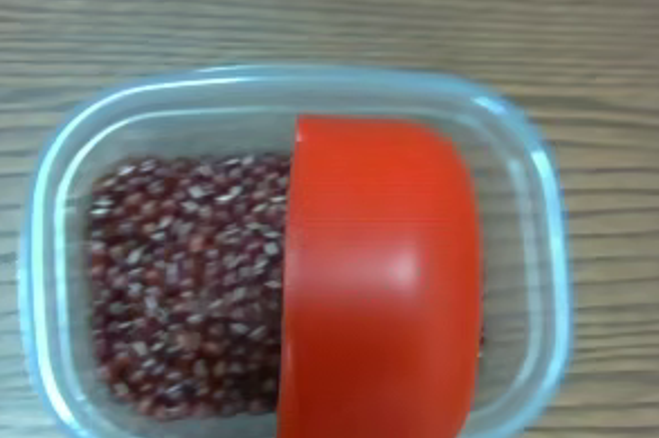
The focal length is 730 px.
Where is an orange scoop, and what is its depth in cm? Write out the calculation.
Location: (385, 257)
Endpoints: (283, 316), (476, 327)
Apparent size = sqrt((476 - 283)^2 + (327 - 316)^2) = 193 px
Actual size: about 2.8 cm
Distance = focal length * actual size / apparent size = 730 * 2.8 / 193 = 10.6 cm
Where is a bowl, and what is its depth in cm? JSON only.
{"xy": [226, 111], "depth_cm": 21.8}
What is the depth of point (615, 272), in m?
0.307
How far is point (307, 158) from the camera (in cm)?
10.8
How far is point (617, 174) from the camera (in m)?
0.311
